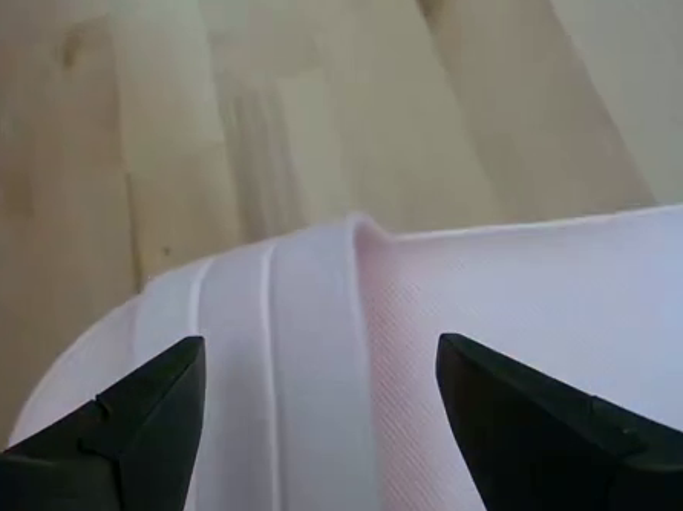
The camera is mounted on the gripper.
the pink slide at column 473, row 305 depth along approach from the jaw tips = 4 centimetres
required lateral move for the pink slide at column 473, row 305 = right
